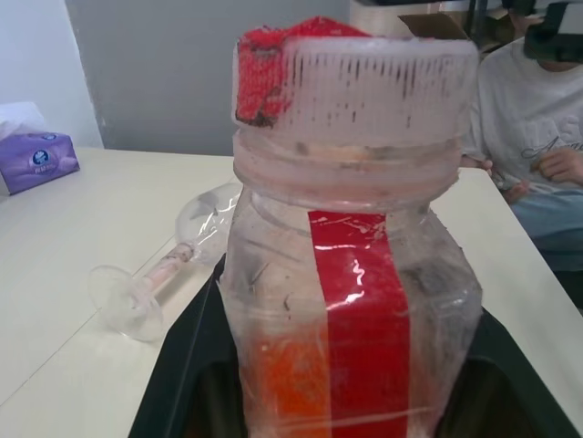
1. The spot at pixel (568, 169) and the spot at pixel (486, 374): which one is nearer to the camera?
the spot at pixel (486, 374)
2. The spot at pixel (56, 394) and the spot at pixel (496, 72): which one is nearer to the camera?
the spot at pixel (56, 394)
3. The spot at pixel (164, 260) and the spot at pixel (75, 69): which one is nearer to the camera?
the spot at pixel (164, 260)
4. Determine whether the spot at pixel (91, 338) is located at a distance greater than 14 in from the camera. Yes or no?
no
